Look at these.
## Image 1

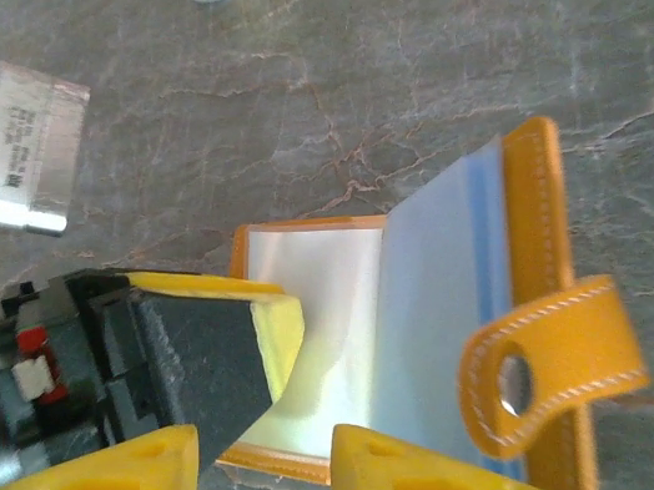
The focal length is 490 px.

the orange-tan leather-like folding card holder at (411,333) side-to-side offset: Right 46 mm
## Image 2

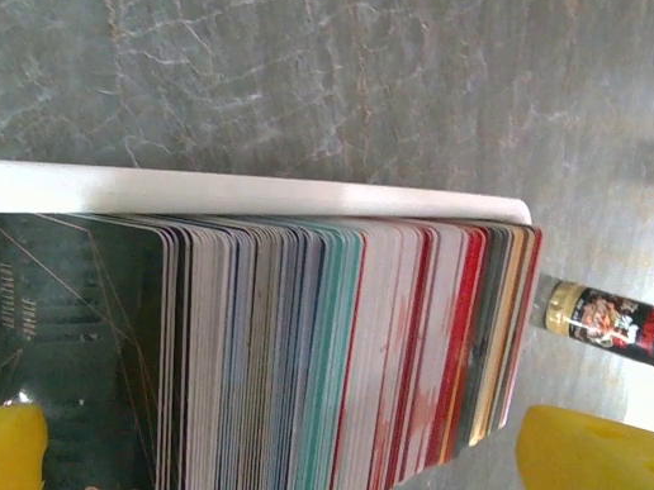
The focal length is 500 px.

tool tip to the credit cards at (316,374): 29 mm
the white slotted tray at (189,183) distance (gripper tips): 51 mm
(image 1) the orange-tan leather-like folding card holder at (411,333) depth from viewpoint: 154 mm
